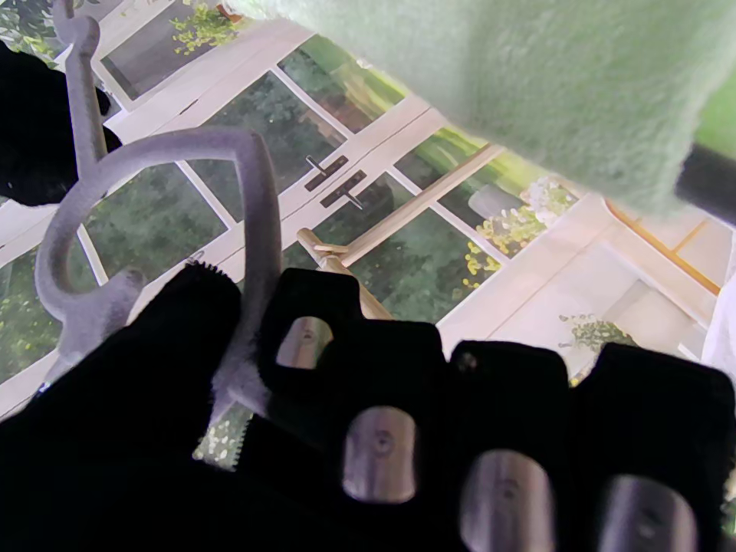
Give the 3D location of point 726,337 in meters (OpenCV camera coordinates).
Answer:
(0.374, 0.065, 0.442)

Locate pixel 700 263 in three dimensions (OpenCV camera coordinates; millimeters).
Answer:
(378, -14, 482)

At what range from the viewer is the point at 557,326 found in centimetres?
46.0

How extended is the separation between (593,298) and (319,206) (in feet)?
1.153

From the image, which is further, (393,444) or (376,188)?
(376,188)

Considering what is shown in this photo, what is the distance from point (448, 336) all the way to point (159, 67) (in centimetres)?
70.6

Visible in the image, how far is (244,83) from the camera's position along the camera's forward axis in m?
0.695

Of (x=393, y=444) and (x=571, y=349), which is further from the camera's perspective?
(x=571, y=349)

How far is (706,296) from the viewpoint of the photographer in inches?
18.32

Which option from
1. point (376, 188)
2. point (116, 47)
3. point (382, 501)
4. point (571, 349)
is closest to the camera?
point (382, 501)

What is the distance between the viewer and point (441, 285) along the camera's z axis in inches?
19.15

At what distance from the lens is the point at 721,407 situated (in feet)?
0.218

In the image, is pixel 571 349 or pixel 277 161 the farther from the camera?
pixel 277 161

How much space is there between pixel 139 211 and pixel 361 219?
1.118 ft

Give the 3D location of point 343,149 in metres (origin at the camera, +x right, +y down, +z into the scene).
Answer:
(-0.035, -0.183, 0.606)

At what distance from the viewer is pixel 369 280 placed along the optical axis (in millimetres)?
494

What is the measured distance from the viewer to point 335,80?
67.0 centimetres

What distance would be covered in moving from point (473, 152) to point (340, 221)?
204 mm

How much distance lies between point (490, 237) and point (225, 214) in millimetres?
361

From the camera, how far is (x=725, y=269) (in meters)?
0.473

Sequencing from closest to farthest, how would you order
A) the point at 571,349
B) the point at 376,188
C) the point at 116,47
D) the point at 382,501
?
the point at 382,501
the point at 571,349
the point at 376,188
the point at 116,47

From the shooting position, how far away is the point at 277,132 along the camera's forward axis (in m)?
0.637

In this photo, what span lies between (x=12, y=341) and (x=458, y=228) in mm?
611
